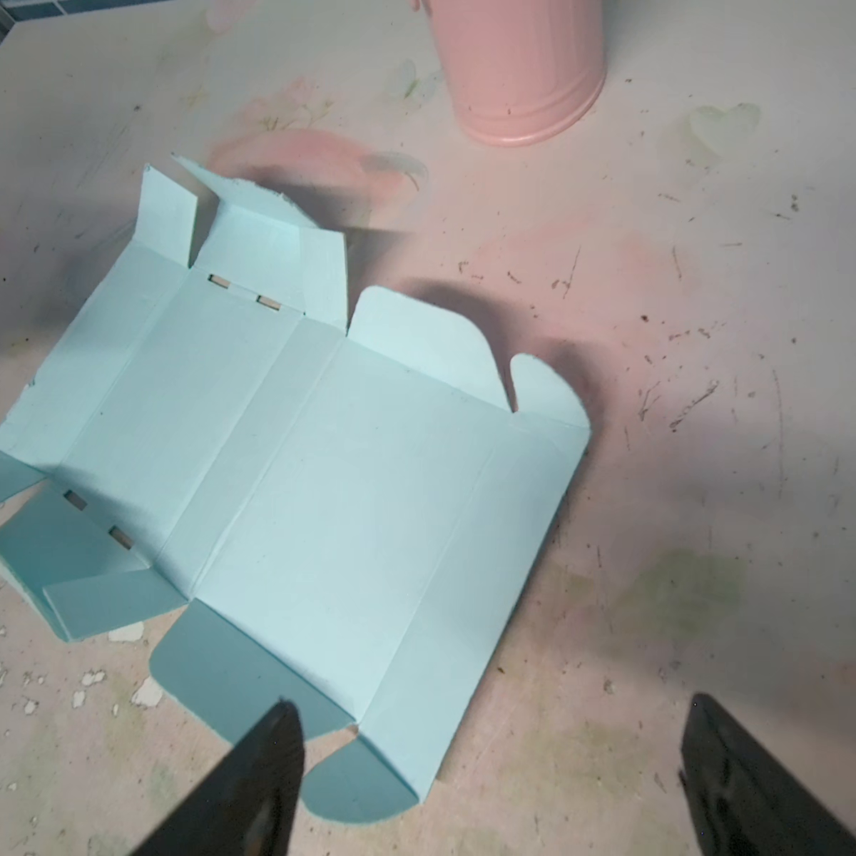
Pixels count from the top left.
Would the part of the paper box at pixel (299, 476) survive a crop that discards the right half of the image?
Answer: Yes
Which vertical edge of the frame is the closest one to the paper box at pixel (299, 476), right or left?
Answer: Left
